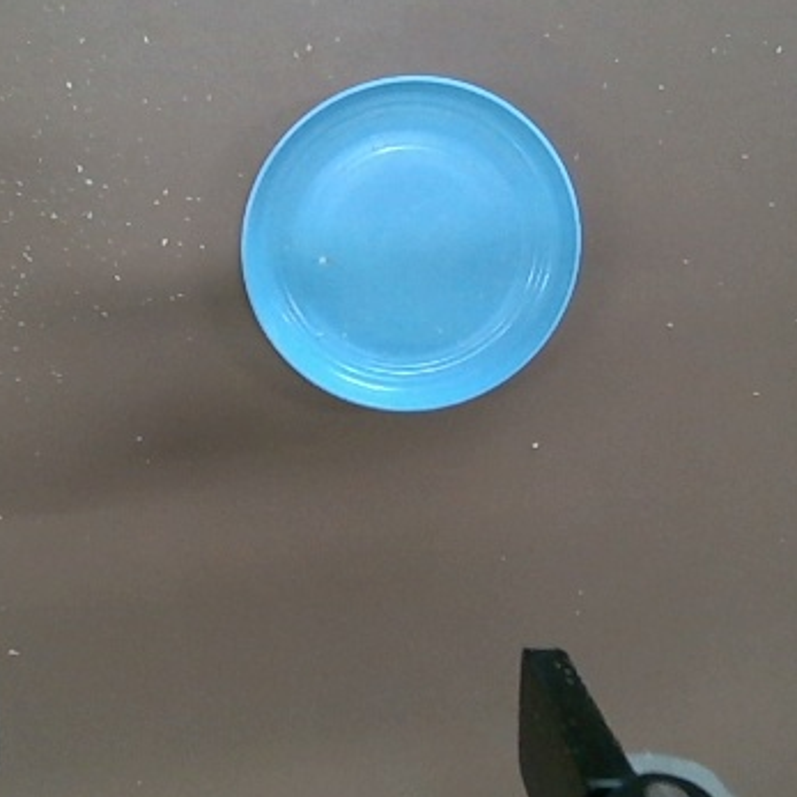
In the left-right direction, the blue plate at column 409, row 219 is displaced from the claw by 64 mm right.
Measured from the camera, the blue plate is 532 mm away.
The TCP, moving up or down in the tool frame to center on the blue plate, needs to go 96 mm up.
